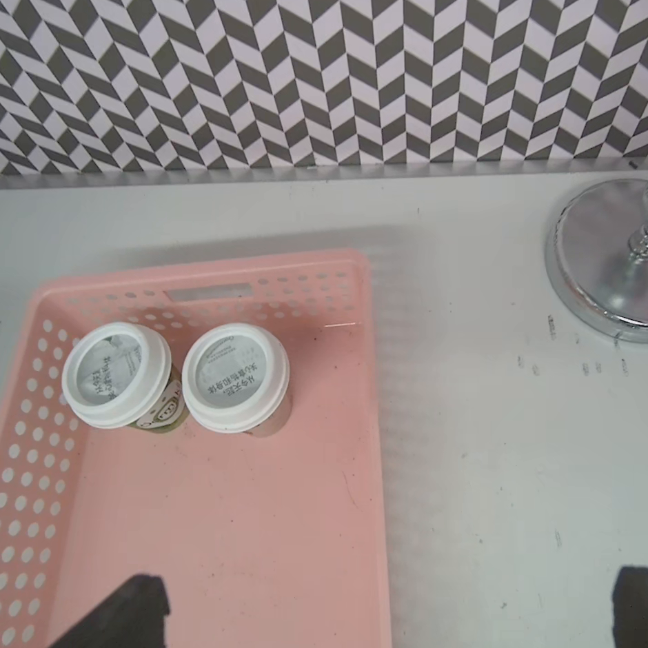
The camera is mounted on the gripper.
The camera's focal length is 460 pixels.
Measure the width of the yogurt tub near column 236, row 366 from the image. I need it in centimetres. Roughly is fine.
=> 7cm
